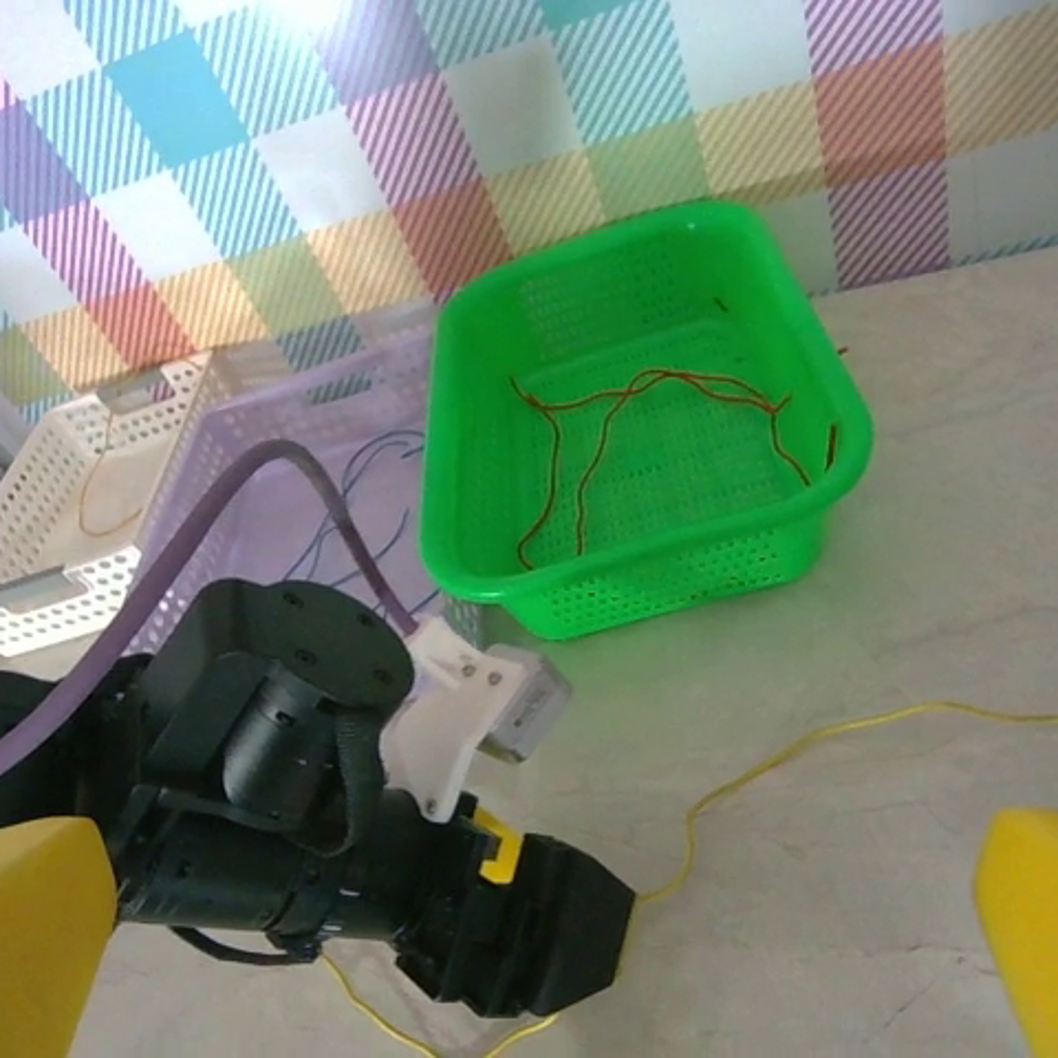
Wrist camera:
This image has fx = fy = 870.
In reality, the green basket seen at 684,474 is 10.4 inches wide.
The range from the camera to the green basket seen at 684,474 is 24.4 inches.
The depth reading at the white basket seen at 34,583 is 26.7 inches.
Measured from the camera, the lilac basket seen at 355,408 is 30.8 inches away.
